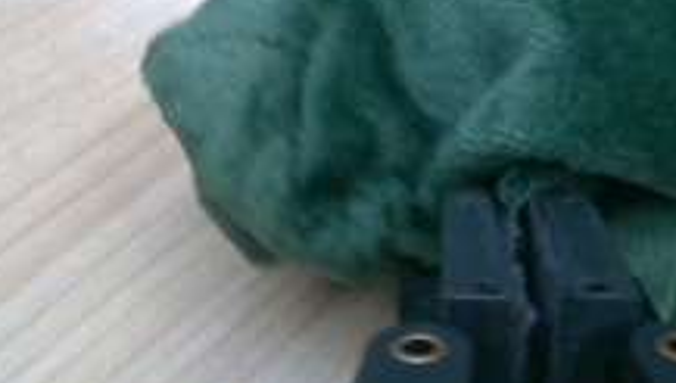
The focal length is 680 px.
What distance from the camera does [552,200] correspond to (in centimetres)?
9.5

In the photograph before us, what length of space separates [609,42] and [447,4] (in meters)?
0.03

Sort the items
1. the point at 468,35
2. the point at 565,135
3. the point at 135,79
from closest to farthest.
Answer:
the point at 565,135 < the point at 468,35 < the point at 135,79

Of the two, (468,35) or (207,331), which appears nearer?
(468,35)

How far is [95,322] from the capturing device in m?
0.15

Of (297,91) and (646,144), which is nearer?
(646,144)

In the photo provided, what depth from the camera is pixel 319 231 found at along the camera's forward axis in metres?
0.13

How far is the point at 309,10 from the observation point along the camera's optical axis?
0.401ft

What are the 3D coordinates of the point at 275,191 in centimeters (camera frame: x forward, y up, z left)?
(13.4, 0.0, 1.1)

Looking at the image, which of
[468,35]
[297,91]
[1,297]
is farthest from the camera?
[1,297]

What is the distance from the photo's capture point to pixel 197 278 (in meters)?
0.16

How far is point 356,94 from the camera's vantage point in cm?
13.3

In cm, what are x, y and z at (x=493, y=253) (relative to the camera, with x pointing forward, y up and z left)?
(8.5, -0.8, -2.0)

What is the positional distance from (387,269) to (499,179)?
31mm

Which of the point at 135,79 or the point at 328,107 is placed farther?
the point at 135,79

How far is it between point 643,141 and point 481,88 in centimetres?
2.5

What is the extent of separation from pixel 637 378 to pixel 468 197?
42 millimetres

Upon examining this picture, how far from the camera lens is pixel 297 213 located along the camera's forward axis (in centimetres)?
13.3

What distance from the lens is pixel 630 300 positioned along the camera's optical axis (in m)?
0.07

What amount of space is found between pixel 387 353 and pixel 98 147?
0.13 metres

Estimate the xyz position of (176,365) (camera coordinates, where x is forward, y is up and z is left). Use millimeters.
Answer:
(147, -36, 33)

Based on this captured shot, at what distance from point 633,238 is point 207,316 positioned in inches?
3.65

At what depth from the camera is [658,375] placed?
0.208 ft
